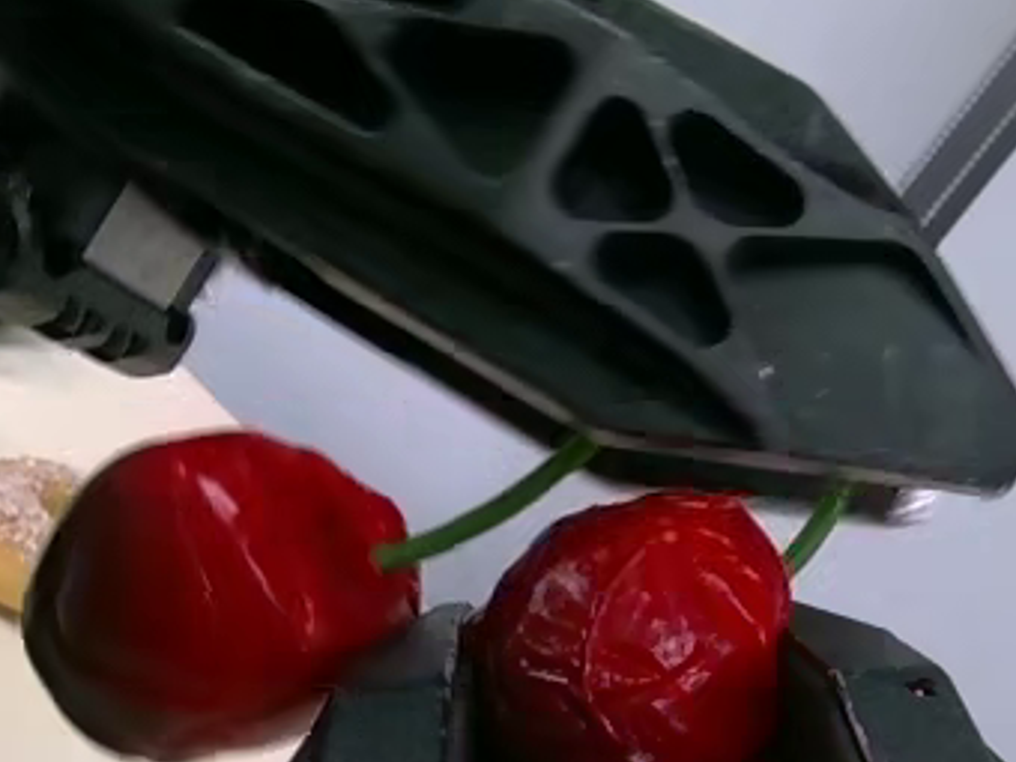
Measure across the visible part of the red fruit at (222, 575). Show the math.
Real size ≈ 2.9 cm
Edges: (70, 719), (336, 470)
Size in pixels = √((336 − 70)² + (719 − 470)²) = 364 px
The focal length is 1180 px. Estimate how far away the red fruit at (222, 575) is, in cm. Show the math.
Depth = focal length × real size / size in pixels = 1180 × 2.9 / 364 = 9.4 cm
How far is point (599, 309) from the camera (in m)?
0.077
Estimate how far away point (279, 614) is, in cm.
8.8
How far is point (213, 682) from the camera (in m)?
0.089
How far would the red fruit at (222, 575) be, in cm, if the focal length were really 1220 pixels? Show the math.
Depth = focal length × real size / size in pixels = 1220 × 2.9 / 364 = 9.7 cm
